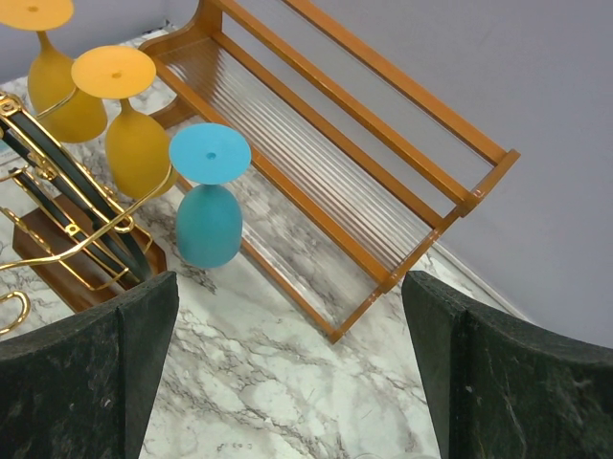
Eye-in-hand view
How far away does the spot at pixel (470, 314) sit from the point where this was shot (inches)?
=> 3.8 inches.
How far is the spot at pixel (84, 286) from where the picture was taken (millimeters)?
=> 505 millimeters.
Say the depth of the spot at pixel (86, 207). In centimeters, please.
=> 31.0 centimeters.
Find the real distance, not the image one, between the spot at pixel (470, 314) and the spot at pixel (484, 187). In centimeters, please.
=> 28.9 centimeters.
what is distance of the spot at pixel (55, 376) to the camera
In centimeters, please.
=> 7.4 centimeters.
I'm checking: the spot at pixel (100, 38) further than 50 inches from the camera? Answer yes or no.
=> No.
